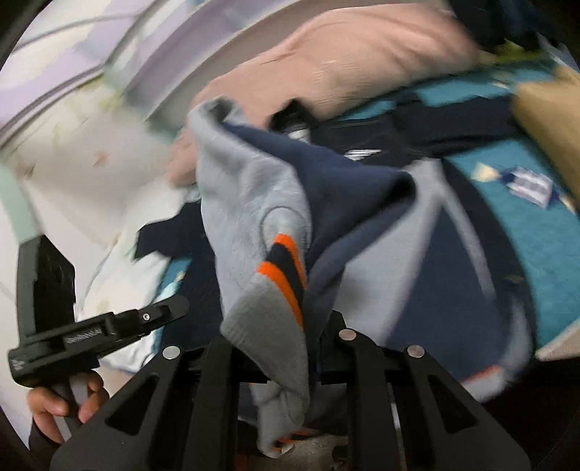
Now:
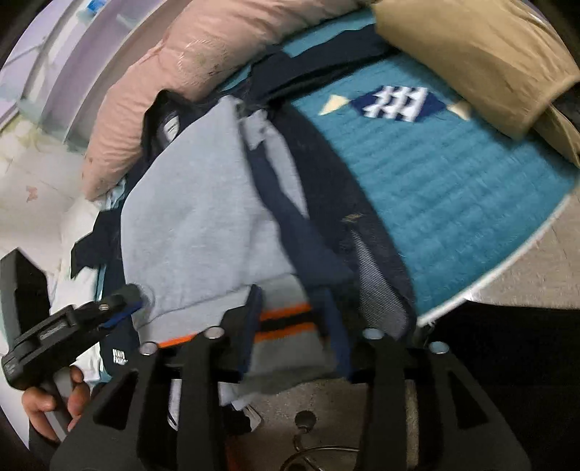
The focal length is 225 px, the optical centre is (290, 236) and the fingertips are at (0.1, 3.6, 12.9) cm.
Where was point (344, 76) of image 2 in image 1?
[487, 146]
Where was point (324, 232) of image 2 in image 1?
[497, 286]
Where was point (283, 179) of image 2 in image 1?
[463, 233]
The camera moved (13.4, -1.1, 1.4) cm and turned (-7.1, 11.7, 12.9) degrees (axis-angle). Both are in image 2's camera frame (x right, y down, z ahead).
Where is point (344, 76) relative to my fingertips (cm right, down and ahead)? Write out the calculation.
In image 1: (487, 146)
Lens distortion: too large to triangulate
Depth ~ 22.7 cm
Right of the camera ~ 6.9 cm
Down from the camera ~ -20.4 cm
Offset = (right, down, depth) - fingertips = (6.9, -20.4, 22.7) - (0.1, 3.6, 12.9) = (6.8, -24.0, 9.8) cm
If I closed now, would that point be between the fingertips? no
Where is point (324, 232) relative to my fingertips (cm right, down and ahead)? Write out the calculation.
In image 1: (497, 286)
Lens distortion: too large to triangulate
Depth ~ 15.6 cm
Right of the camera = (x - centre x) * depth / focal length = (324 - 290) * 15.6 / 225 = 2.4 cm
Down from the camera = (y - centre y) * depth / focal length = (232 - 236) * 15.6 / 225 = -0.3 cm
Offset = (right, down, depth) - fingertips = (2.4, -0.3, 15.6) - (0.1, 3.6, 12.9) = (2.3, -3.9, 2.7) cm
If I closed now, would that point be between the fingertips? no
